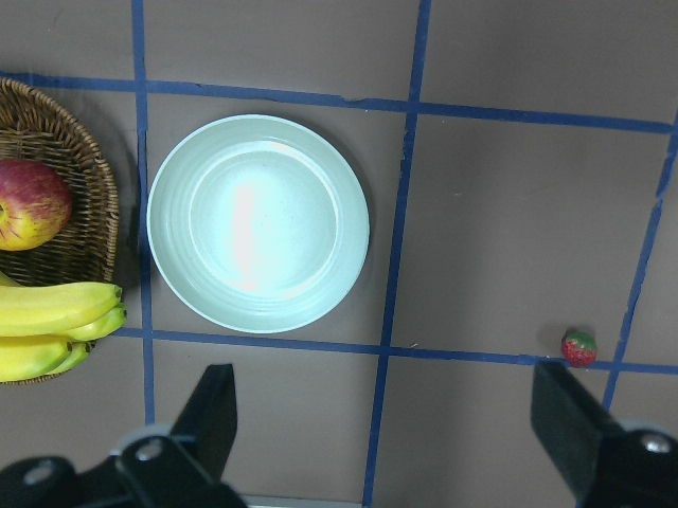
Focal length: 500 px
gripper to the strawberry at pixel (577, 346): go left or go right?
right
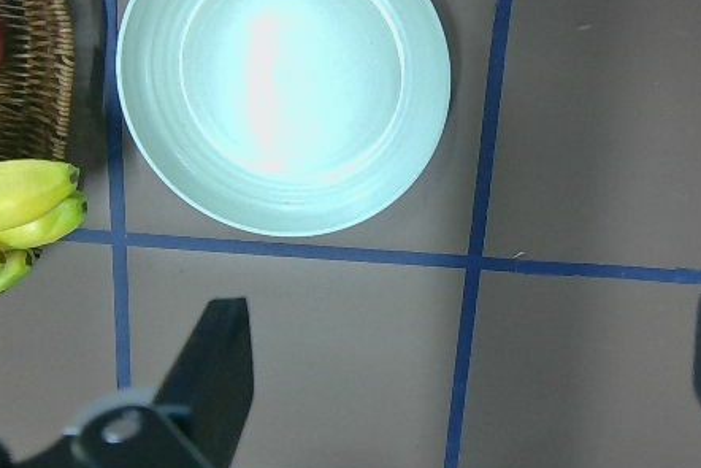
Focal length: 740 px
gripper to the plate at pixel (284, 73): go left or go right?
left
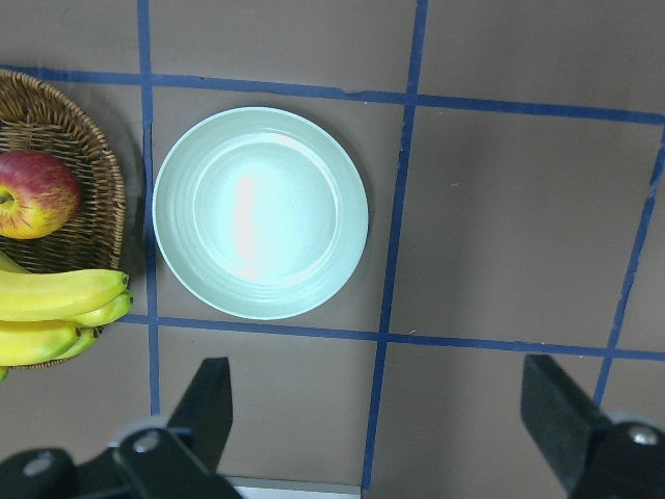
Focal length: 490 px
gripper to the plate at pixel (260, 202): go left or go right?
left
